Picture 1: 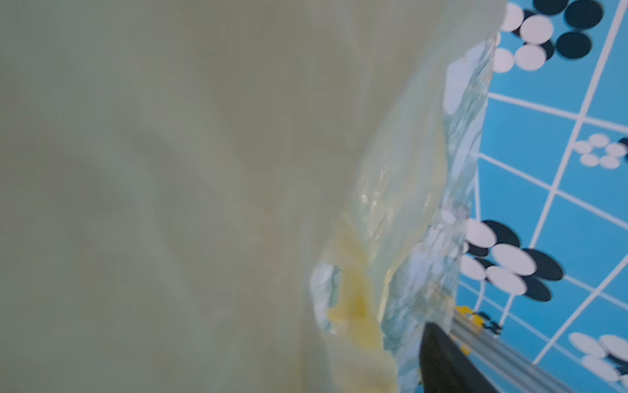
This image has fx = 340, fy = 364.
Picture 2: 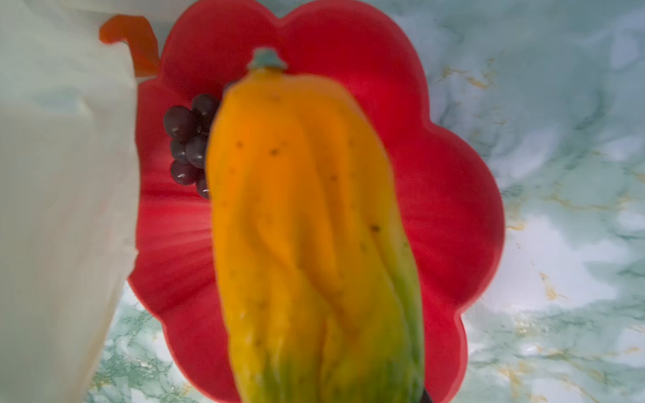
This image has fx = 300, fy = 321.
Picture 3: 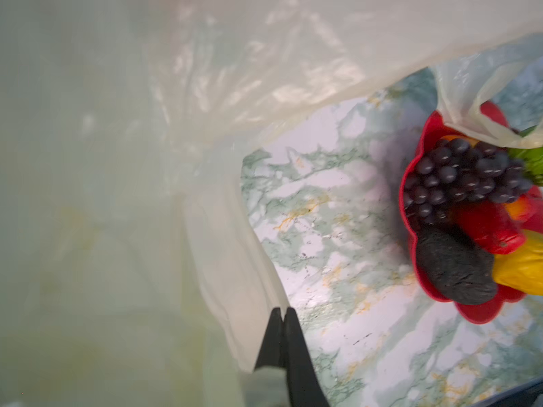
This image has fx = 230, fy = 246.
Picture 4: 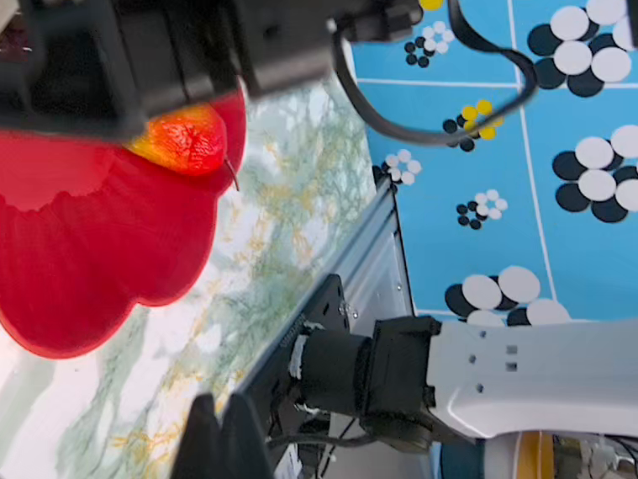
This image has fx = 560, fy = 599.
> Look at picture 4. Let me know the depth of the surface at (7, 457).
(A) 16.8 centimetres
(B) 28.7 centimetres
B
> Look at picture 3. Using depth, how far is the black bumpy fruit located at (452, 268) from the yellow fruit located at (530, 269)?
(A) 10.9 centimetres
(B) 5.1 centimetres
A
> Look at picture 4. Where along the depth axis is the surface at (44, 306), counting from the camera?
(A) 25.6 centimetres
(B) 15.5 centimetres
A
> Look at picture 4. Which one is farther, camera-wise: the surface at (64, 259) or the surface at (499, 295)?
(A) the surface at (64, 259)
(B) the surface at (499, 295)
B
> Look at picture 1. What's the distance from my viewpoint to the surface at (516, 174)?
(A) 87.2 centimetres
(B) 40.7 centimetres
B
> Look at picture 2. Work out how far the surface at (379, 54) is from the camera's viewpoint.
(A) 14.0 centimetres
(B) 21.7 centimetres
A
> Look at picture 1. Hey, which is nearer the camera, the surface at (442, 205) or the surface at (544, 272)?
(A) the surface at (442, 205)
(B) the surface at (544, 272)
A
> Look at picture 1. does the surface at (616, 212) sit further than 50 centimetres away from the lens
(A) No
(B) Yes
A
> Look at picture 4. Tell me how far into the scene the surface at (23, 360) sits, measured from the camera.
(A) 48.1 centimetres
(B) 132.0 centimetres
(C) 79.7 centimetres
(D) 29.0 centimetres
D
